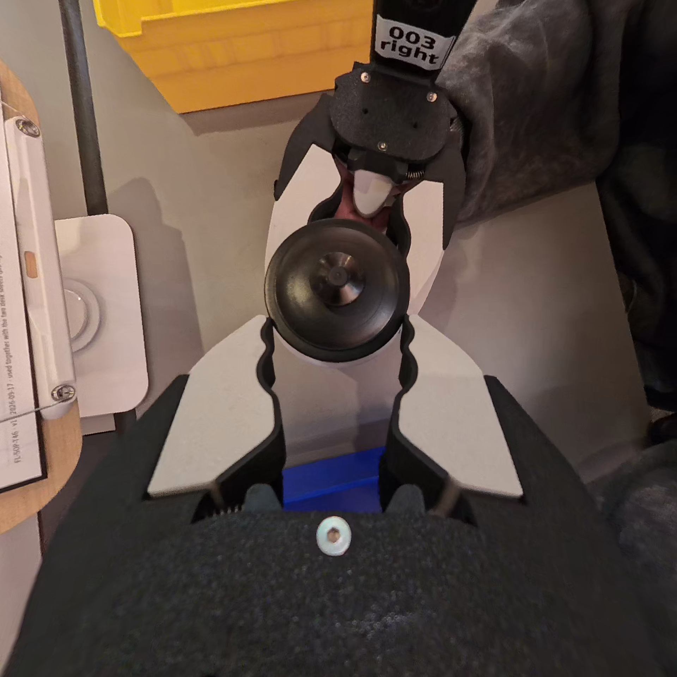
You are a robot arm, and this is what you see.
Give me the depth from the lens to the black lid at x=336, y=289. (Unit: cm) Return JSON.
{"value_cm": 11.6}

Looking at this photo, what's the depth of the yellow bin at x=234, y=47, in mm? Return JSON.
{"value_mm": 273}

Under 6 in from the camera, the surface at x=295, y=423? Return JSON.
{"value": false}

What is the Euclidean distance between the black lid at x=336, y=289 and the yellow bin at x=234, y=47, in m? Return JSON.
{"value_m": 0.319}

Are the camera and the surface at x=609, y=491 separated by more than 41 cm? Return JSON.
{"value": false}

